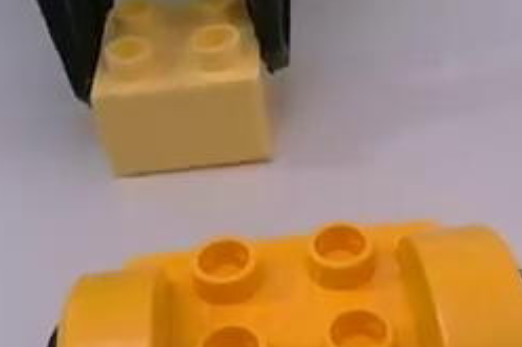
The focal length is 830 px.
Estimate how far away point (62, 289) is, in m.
0.15
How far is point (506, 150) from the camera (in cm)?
16.3
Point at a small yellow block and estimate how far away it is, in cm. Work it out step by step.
Position in the image: (179, 87)
Edges: (94, 91), (261, 72)
Span in pixels = sqrt((261 - 94)^2 + (91 - 72)^2) = 168 px
Physical span ≈ 3.2 cm
Depth = focal length * physical span / span in pixels = 830 * 3.2 / 168 = 15.8 cm
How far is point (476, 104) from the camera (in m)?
0.17
